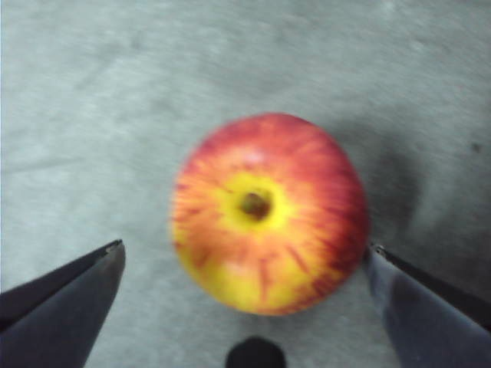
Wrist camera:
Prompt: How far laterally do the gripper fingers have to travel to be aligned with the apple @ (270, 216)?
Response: 0.006 m right

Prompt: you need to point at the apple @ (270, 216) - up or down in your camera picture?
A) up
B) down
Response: A

